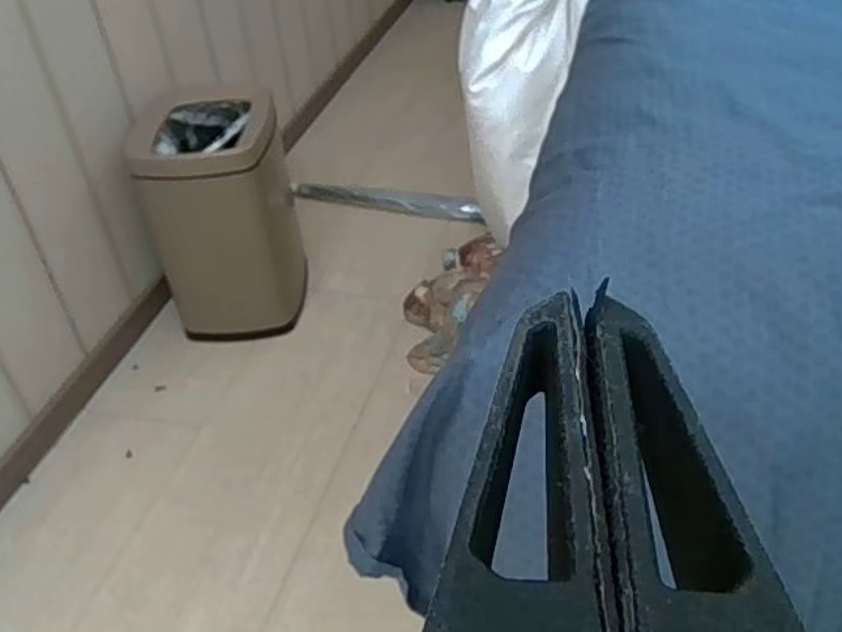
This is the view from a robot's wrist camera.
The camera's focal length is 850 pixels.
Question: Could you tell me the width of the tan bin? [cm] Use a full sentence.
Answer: Edge to edge, the tan bin spans 17.3 cm.

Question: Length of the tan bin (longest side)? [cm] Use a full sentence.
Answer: The length of the tan bin is about 30.7 cm.

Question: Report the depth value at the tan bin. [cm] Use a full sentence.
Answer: Judging by eye, the tan bin is 95.7 cm from the camera.

